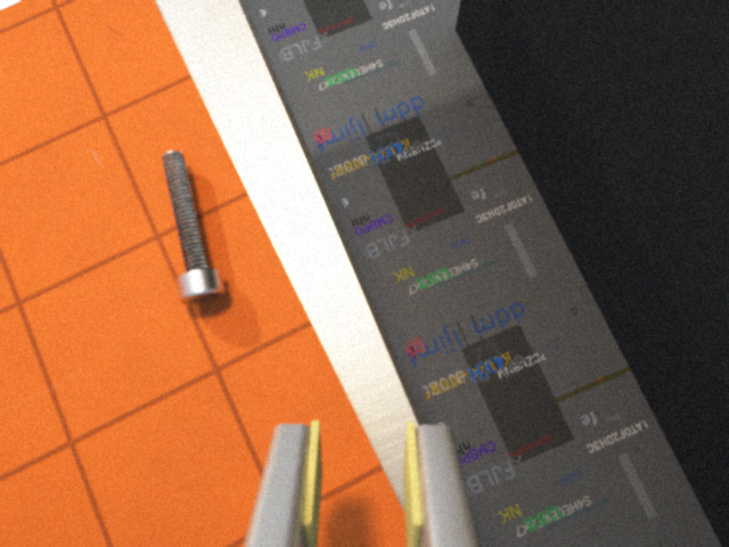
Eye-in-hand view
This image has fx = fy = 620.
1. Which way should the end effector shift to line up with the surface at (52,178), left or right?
Easy: left.
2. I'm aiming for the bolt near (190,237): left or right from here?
It's left for the bolt near (190,237).
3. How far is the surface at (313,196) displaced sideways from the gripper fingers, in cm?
Estimate: 1.4 centimeters left.
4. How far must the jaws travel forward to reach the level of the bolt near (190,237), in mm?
It's 57 millimeters.
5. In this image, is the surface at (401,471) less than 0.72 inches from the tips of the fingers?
No.
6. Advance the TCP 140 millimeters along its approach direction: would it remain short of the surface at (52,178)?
No.
